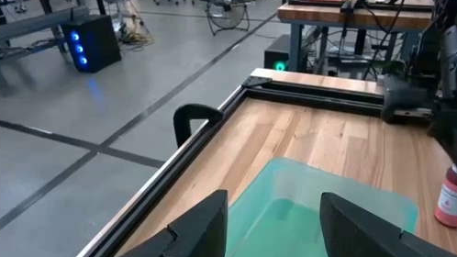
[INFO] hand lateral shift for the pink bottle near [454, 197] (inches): right by 9.5
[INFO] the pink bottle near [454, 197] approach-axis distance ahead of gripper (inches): 9.1
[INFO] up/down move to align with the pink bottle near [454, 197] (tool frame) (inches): down by 4.7
